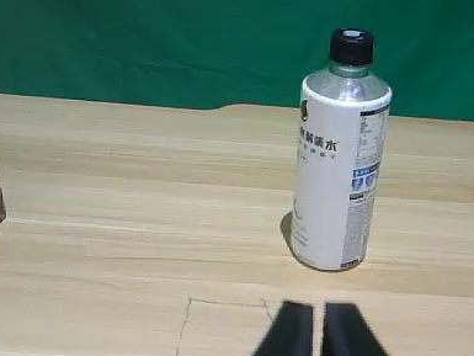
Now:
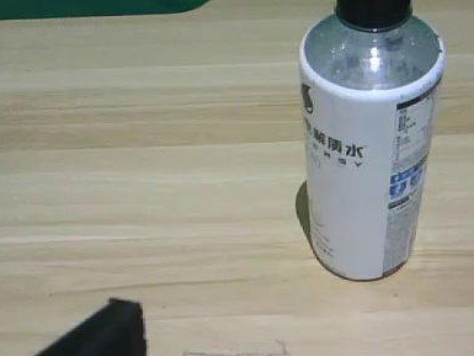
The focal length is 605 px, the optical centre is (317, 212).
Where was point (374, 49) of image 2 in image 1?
[348, 83]
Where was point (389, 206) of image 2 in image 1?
[350, 197]
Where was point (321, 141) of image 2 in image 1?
[310, 140]
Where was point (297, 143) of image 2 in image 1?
[285, 191]
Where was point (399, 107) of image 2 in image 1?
[361, 114]
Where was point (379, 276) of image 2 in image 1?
[339, 268]
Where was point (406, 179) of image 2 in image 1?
[363, 176]
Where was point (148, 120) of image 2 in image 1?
[174, 167]
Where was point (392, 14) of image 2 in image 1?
[360, 58]
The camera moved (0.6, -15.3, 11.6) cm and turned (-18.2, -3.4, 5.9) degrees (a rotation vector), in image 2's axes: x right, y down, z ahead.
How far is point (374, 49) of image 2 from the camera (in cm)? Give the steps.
In image 1: (348, 83)
Lens distortion: small
Without the rotation = (348, 83) rotated by (18.2, 3.4, -5.9) degrees = (365, -147)
Parallax in y = -147 - 49 = -196 px
Pixels from centre = -147 - 212 = -359 px
Depth = (focal length · move down - pixels from centre · move ahead) / parallax = (605 · (-15.3) - (-359) · 11.6) / (-196) = (-9256.5 - (-4164.4)) / (-196) = -5092.1 / (-196) = 26.0 cm
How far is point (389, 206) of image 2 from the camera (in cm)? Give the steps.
In image 1: (350, 197)
Lens distortion: small
Without the rotation = (350, 197) rotated by (18.2, 3.4, -5.9) degrees = (377, -10)
Parallax in y = -10 - 206 = -216 px
Pixels from centre = -10 - 212 = -222 px
Depth = (focal length · move down - pixels from centre · move ahead) / parallax = (605 · (-15.3) - (-222) · 11.6) / (-216) = (-9256.5 - (-2575.2)) / (-216) = -6681.3 / (-216) = 30.9 cm
